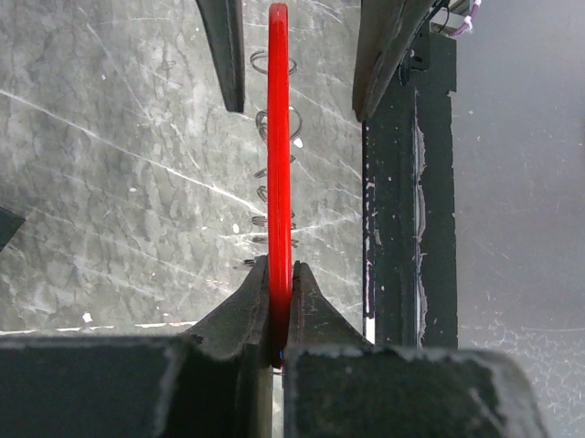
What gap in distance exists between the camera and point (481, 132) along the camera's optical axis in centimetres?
47.5

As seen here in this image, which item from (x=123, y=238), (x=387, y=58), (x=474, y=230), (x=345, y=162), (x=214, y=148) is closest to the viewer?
(x=387, y=58)

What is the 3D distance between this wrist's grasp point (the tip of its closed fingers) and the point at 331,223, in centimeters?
25.7

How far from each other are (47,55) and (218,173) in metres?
0.166

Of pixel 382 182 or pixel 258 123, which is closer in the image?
pixel 258 123

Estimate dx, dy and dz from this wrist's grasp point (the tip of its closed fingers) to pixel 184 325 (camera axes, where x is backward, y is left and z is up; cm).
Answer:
(-19.8, 9.3, -7.5)

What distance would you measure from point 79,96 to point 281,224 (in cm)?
30.5

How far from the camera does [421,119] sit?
0.445 metres

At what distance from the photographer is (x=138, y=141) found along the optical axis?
0.346 m

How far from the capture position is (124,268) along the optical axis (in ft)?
1.100

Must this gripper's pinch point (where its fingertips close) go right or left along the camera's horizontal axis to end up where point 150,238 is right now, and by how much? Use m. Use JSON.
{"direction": "left", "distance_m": 0.121}

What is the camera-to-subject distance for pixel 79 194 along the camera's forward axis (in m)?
0.328

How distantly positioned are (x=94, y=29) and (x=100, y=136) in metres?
0.093

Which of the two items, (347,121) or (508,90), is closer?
(347,121)

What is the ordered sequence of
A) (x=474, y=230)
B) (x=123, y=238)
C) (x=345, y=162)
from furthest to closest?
(x=474, y=230) > (x=345, y=162) > (x=123, y=238)

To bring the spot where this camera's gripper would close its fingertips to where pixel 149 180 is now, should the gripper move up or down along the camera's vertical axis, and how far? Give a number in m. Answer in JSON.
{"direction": "up", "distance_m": 0.052}

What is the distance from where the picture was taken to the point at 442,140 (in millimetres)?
453

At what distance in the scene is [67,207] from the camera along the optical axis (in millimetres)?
324

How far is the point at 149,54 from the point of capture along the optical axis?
35.4cm

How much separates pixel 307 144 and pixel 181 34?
155mm

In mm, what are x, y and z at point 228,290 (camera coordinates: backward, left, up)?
(-363, 58, -66)

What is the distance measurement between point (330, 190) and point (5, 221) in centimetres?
27.4

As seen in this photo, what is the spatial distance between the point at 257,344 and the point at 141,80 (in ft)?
1.104

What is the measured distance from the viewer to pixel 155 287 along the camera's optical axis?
342 millimetres

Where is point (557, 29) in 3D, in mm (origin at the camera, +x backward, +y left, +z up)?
(-540, -372, 267)

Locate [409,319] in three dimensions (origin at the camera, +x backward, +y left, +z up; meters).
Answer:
(-0.422, -0.126, -0.109)

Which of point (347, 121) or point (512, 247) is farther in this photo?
point (512, 247)
